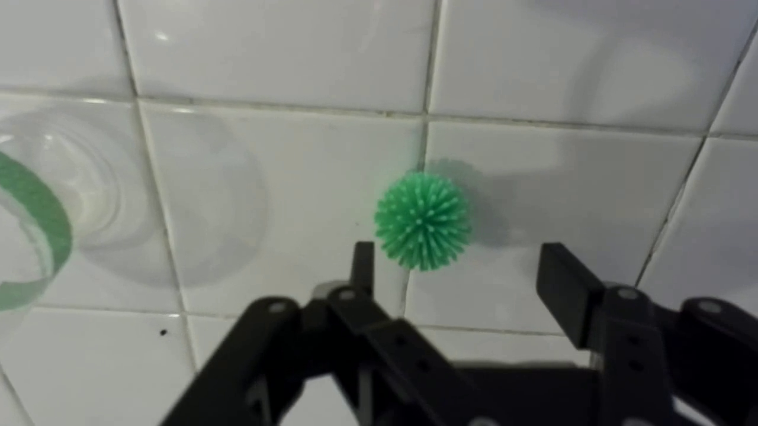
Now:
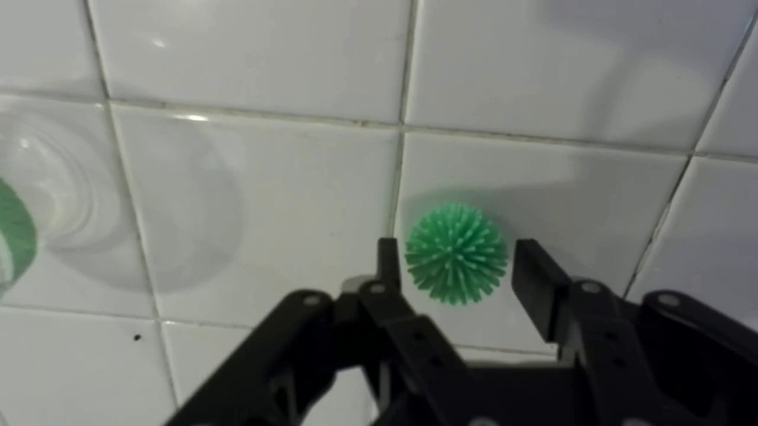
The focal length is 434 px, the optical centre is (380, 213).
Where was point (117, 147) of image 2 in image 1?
[145, 144]
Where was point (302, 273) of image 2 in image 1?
[325, 262]
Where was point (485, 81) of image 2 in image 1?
[507, 70]
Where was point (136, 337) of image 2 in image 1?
[162, 332]
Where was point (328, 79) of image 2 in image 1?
[354, 71]
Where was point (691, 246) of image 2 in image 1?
[705, 225]
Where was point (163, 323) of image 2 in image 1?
[189, 317]
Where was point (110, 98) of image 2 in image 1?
[138, 96]
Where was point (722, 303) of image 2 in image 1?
[734, 280]
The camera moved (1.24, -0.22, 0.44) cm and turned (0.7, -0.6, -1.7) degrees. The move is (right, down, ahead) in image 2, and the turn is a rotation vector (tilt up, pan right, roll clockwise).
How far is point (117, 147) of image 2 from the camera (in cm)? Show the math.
In image 1: (145, 144)
Lens distortion: small
Without the rotation = (145, 144) rotated by (-0.7, 0.6, 1.7) degrees = (153, 143)
Disparity in x = 153 - 117 = 36 px
Pixels from centre = 153 - 380 = -227 px
Depth = (focal length × move right - pixels from centre × move ahead) / disparity = (434 × 1.24 - (-227) × 0.44) / 36 = (538.16 - (-99.88)) / 36 = 638.04 / 36 = 17.7 cm
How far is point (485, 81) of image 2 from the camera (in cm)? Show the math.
In image 1: (507, 70)
Lens distortion: small
Without the rotation = (507, 70) rotated by (-0.7, 0.6, 1.7) degrees = (516, 79)
Disparity in x = 516 - 485 = 31 px
Pixels from centre = 516 - 380 = 136 px
Depth = (focal length × move right - pixels from centre × move ahead) / disparity = (434 × 1.24 - 136 × 0.44) / 31 = (538.16 - 59.84) / 31 = 478.32 / 31 = 15.4 cm
